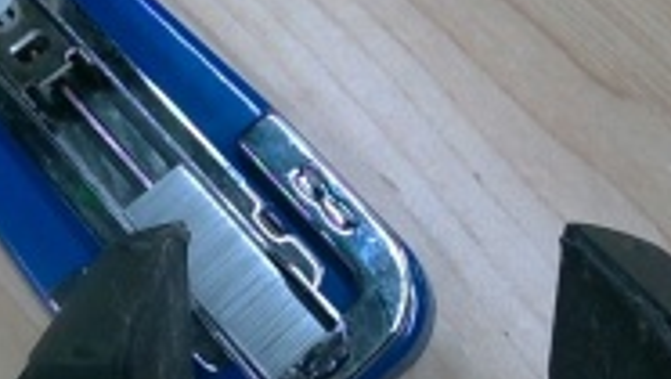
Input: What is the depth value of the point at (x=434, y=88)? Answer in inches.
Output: 6.4 in
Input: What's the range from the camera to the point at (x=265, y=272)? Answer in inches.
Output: 5.2 in
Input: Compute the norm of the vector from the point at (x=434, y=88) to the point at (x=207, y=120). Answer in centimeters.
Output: 4.8 cm
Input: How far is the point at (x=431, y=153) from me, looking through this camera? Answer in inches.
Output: 6.3 in
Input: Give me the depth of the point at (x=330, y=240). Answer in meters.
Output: 0.137 m
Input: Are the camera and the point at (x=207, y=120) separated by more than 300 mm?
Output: no
